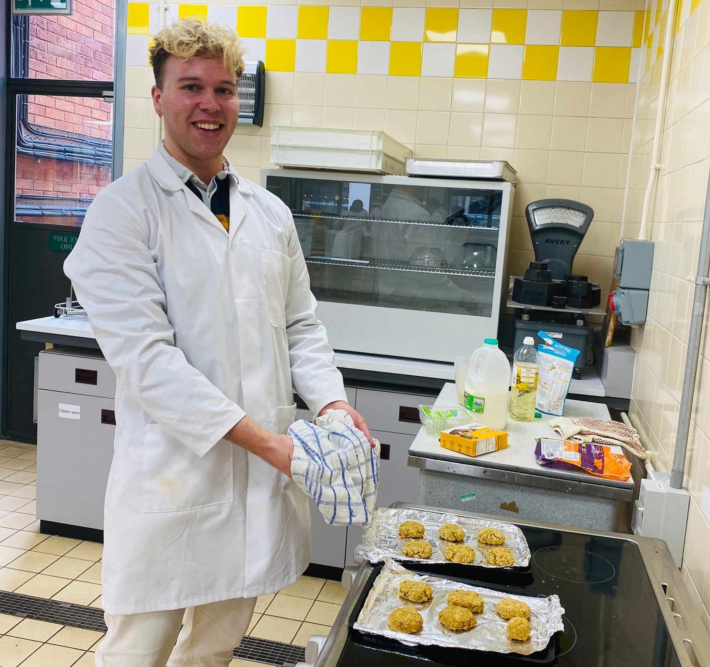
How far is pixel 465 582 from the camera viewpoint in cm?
126

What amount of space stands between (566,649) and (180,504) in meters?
0.87

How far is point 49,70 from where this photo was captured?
14.4 feet

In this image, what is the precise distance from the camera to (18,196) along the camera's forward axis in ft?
14.7

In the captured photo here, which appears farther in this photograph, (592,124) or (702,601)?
(592,124)

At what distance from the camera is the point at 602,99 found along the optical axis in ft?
10.8

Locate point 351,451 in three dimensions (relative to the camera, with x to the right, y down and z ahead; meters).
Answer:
(-0.01, 0.24, 1.44)

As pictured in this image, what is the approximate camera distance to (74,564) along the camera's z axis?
308cm

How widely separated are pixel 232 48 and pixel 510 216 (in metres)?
1.89

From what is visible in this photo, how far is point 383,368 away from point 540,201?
3.13 ft

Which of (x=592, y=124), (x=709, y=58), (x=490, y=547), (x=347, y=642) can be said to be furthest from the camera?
(x=592, y=124)

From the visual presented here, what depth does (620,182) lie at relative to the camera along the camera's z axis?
10.8 ft

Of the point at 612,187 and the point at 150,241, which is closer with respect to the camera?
the point at 150,241

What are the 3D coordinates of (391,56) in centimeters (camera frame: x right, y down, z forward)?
(18, -137, 348)

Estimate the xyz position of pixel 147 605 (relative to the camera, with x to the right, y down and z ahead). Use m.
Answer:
(-0.46, 0.60, 1.56)

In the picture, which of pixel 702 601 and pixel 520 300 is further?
pixel 520 300

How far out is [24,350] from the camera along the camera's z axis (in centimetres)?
452

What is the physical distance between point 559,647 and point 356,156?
7.34ft

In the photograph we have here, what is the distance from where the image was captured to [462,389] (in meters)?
2.35

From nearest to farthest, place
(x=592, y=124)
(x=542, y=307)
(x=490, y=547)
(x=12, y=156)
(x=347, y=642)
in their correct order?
(x=347, y=642), (x=490, y=547), (x=542, y=307), (x=592, y=124), (x=12, y=156)

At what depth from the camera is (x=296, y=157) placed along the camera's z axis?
3.01m

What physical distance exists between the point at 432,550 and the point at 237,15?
3.16m

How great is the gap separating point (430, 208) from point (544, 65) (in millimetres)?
937
